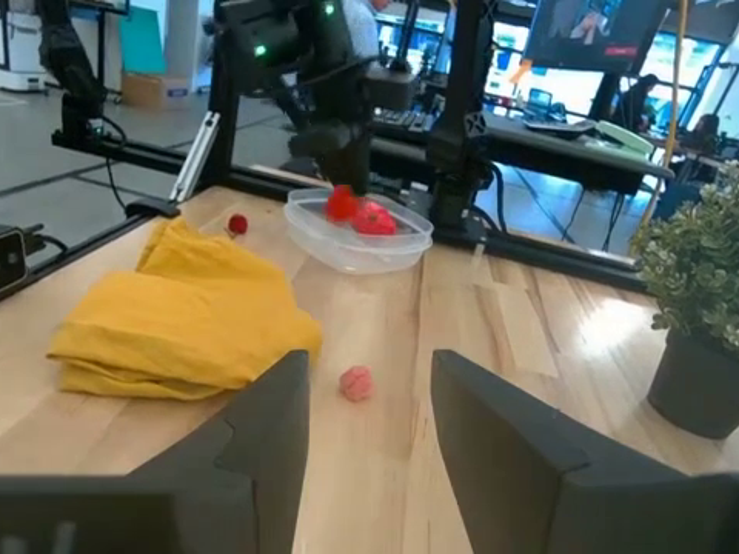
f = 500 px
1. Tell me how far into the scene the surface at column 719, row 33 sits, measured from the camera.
449.7 cm
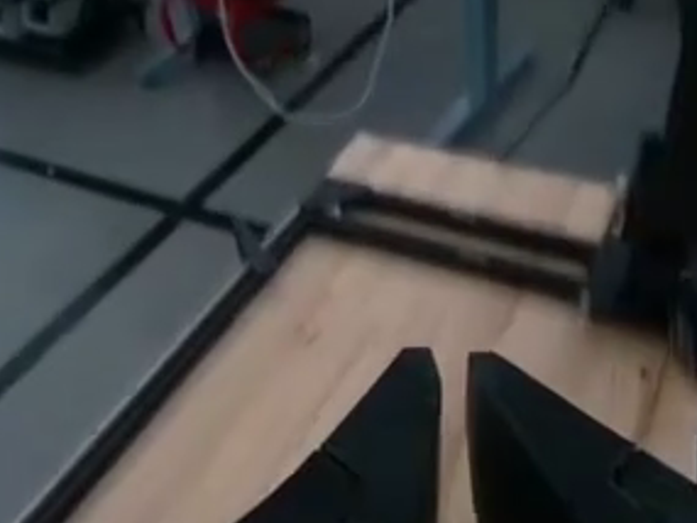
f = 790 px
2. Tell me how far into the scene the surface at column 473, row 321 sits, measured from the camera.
74.5 cm
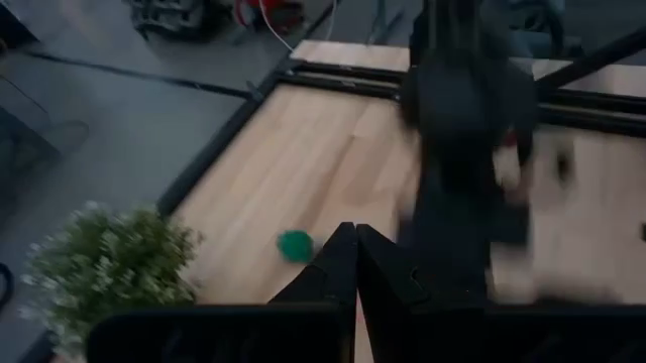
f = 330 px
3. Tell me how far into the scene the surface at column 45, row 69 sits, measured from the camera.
333.0 cm
